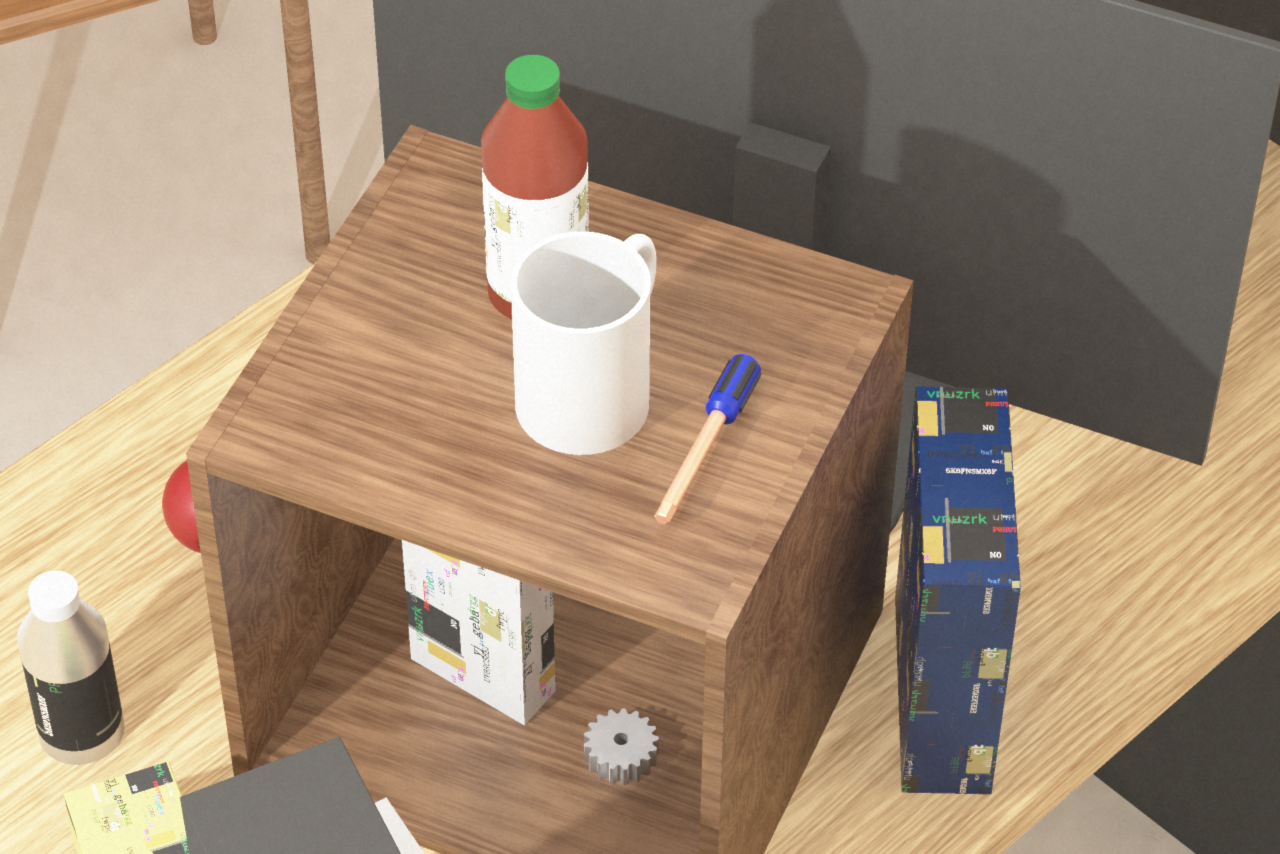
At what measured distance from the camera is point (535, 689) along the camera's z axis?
218.4 cm

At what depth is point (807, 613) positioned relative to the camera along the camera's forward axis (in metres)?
2.043

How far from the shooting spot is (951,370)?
2270mm

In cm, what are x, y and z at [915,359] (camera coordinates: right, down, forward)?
(18.4, -4.5, 227.7)

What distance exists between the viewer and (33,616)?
2.109m

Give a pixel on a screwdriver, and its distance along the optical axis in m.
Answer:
(719, 413), 1.945 m

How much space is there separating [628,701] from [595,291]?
14.41 inches

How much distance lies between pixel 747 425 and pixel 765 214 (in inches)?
10.81

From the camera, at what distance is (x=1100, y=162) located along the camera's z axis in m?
2.079

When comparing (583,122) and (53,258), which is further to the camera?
(53,258)

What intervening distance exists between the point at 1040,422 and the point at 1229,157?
1.284 ft

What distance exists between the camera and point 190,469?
1.953 meters

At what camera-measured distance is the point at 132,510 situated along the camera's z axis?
91.69 inches

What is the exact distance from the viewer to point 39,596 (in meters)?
2.095

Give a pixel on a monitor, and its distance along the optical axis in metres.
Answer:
[922,166], 2.145 metres

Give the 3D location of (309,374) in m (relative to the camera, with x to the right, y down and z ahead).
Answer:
(-0.192, -0.030, 1.983)

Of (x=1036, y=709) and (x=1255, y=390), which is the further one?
(x=1255, y=390)

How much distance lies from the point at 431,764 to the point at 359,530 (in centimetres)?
16.4

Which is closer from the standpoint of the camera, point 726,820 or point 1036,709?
point 726,820
